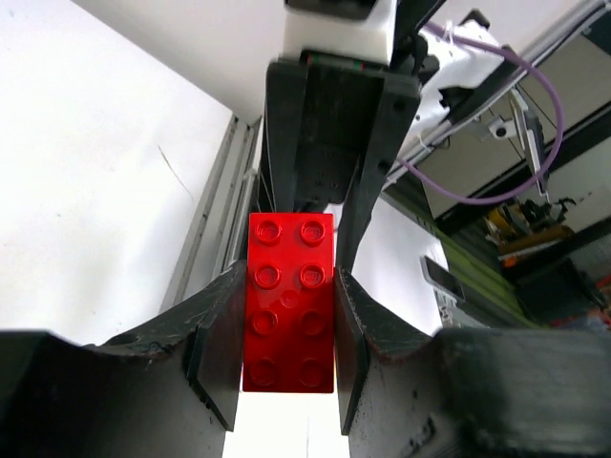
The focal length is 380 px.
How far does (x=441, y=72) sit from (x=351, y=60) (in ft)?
0.742

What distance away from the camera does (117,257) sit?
418 millimetres

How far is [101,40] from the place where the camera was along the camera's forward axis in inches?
23.82

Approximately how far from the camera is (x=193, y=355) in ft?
0.243

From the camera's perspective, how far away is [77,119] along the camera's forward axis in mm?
487

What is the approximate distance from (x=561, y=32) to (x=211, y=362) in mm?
799

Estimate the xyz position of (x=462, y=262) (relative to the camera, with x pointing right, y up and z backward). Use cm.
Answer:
(150.6, -29.2, -358.6)

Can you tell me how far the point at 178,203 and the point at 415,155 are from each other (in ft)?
1.605

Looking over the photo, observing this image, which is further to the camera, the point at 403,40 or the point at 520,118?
the point at 520,118

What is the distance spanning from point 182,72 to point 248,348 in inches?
29.41

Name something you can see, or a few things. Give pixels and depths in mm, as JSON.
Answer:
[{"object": "red brick", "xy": [289, 301], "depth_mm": 131}]

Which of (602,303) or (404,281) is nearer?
(404,281)

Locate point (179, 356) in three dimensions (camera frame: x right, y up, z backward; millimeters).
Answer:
(-22, -22, -67)

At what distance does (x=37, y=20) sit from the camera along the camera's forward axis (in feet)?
1.769

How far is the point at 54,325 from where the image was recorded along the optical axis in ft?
1.118

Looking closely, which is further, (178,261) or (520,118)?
(520,118)

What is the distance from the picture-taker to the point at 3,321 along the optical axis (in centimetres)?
31.8

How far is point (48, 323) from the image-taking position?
13.33 inches
